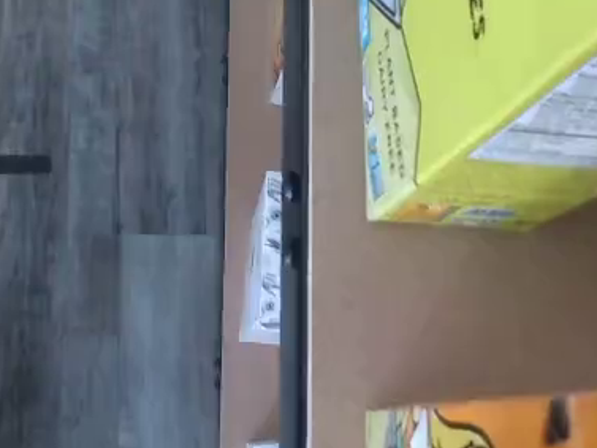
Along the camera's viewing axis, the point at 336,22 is 28 centimetres out.
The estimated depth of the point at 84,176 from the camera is 99 centimetres.
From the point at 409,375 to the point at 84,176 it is 78 centimetres.
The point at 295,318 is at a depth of 28 centimetres.
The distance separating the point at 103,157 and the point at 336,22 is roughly 75 centimetres.
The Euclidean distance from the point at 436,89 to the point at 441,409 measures 7 centimetres.
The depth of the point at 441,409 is 18 centimetres.
